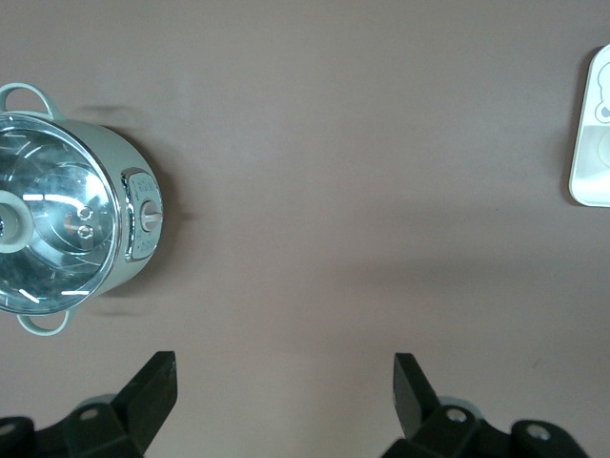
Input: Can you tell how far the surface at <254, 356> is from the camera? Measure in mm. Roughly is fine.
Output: 596
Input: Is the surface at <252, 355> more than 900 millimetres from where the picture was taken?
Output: no
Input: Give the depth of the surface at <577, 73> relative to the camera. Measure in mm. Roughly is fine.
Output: 509
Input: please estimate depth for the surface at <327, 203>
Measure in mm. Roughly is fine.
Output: 552
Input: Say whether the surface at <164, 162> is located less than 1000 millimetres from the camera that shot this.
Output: yes
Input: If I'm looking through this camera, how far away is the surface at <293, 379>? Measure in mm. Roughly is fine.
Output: 600
